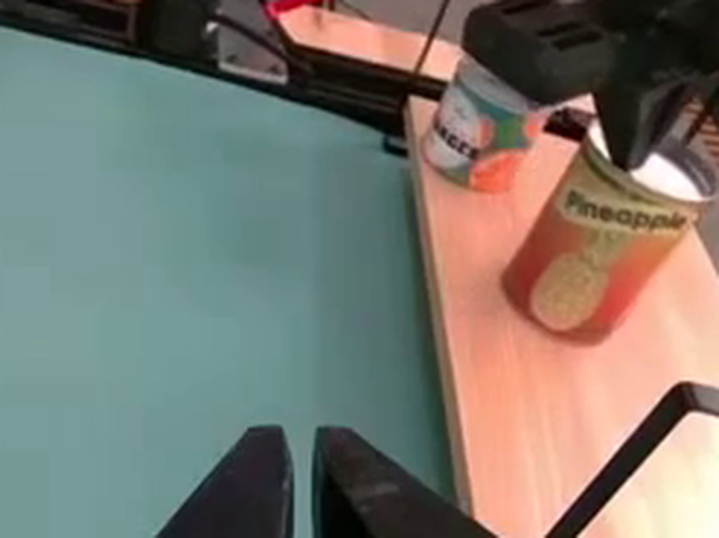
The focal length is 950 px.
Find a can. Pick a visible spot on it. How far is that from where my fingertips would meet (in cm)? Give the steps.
Where the fingertips would meet: pixel (320, 478), depth ~ 10.9 cm
Can: pixel (621, 216), depth ~ 45.0 cm
Ahead = object depth - fingertip depth = 45.0 - 10.9 = 34.1 cm
Right of the fingertips ~ 17.8 cm
Down from the fingertips ~ -6.7 cm
Distance = sqrt(ahead**2 + right**2 + down**2) = sqrt(34.1**2 + 17.8**2 + (-6.7)**2) = 39.0 cm
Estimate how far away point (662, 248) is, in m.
0.461
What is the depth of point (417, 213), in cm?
56.7
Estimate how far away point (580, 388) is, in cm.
47.2
